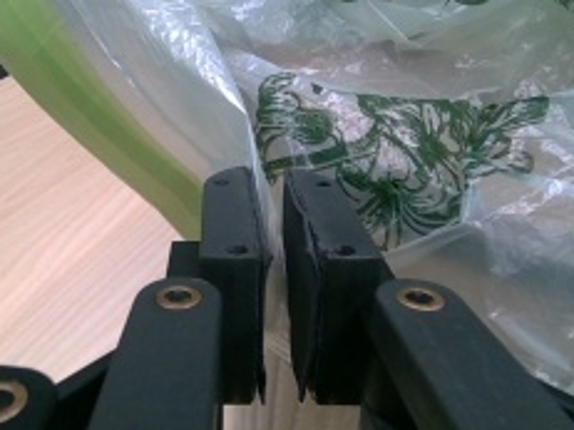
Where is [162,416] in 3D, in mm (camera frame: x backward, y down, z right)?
(-53, 20, -12)

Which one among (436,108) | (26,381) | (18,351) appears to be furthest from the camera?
(18,351)

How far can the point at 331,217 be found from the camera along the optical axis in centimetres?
9.3

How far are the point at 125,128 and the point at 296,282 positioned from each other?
74 millimetres

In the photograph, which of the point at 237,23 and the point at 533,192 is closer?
the point at 533,192

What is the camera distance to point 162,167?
144mm

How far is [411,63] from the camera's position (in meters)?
0.175

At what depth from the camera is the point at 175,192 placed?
0.491 ft

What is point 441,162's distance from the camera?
0.147 meters

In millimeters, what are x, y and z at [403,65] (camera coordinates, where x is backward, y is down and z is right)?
(-175, -47, 36)

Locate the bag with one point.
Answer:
(443,78)

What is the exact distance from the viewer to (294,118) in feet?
0.482

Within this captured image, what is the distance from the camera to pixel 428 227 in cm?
14.5

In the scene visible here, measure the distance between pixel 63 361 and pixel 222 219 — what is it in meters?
0.304

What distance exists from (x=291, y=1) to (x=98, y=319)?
11.02 inches

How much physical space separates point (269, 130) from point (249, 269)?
0.234 ft

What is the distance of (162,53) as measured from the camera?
0.126 m

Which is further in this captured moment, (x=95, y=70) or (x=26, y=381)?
(x=95, y=70)
